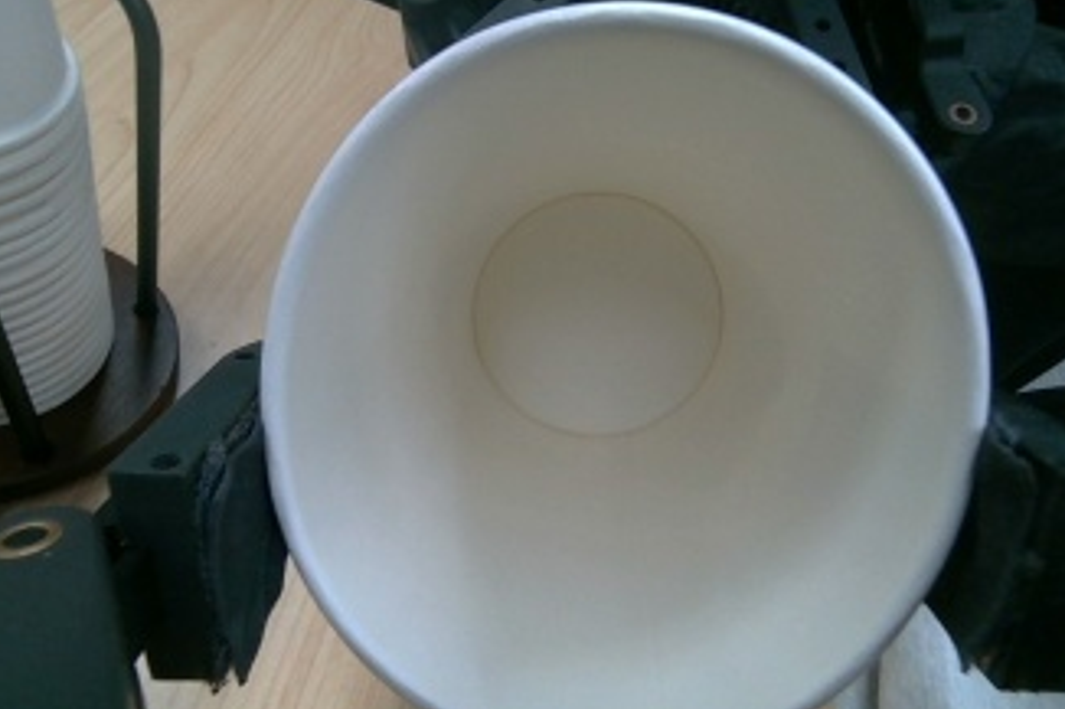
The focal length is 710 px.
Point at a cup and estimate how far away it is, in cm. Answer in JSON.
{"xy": [628, 511], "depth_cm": 11.4}
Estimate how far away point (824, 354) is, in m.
0.095
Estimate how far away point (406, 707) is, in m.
0.210
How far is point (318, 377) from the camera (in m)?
0.083
